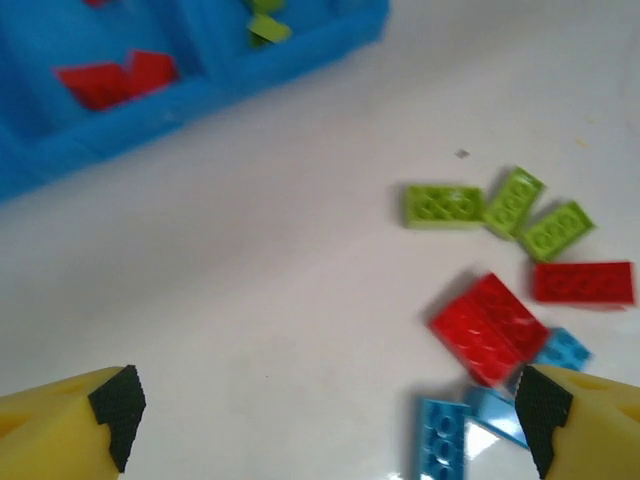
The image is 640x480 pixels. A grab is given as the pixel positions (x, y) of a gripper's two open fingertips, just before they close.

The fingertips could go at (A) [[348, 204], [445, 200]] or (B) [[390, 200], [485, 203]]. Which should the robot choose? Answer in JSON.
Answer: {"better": "B", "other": "finger_hits_object"}

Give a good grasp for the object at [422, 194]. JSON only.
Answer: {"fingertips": [[436, 182], [442, 241]]}

